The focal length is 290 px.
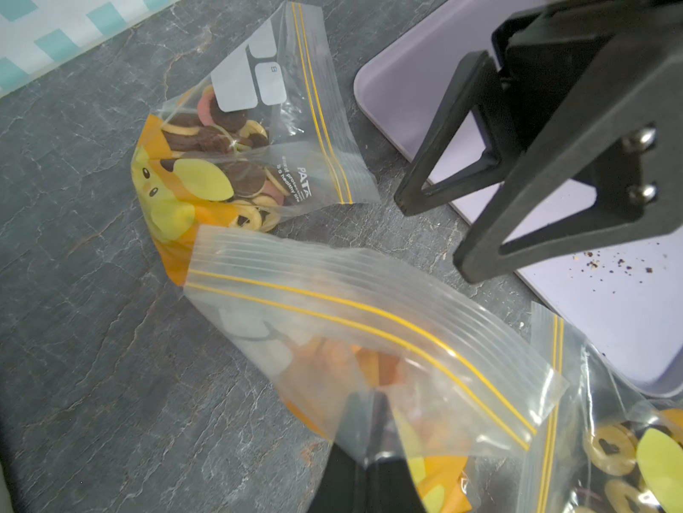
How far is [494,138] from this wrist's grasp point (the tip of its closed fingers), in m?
0.134

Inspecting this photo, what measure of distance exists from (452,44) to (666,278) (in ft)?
0.972

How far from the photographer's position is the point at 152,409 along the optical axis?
246 mm

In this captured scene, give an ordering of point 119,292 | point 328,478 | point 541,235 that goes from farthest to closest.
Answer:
point 119,292, point 541,235, point 328,478

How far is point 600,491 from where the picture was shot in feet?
0.573

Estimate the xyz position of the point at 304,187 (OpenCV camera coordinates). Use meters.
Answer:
(-0.024, -0.044, 0.196)

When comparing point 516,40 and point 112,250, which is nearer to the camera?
point 516,40

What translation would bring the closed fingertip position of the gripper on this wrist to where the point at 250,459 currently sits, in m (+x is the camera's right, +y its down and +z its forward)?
(-0.077, 0.098, 0.136)

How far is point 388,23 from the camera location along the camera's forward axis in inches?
12.25

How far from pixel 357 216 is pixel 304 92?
10.5 cm

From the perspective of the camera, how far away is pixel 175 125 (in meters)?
0.229

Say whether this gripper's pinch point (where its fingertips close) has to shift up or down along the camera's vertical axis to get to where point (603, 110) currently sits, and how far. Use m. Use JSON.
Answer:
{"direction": "up", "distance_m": 0.087}

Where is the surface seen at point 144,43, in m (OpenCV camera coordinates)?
(-0.213, -0.217, 0.326)

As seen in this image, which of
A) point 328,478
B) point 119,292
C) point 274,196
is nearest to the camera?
point 328,478

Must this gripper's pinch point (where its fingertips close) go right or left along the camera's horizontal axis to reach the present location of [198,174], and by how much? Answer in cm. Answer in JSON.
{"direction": "left", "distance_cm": 10.8}

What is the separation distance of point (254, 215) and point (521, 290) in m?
0.235

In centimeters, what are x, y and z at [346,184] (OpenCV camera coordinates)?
(0.5, -4.7, 19.8)

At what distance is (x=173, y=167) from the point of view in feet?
0.718

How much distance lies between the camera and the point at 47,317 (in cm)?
26.8

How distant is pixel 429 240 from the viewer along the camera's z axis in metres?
0.257

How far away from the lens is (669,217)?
0.088 metres

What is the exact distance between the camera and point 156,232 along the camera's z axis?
0.765 ft

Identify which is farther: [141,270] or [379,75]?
[379,75]

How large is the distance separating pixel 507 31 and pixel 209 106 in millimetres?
203

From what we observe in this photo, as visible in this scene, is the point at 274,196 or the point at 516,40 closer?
the point at 516,40

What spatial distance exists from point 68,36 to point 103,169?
17.7cm

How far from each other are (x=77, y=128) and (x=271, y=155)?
23.7cm
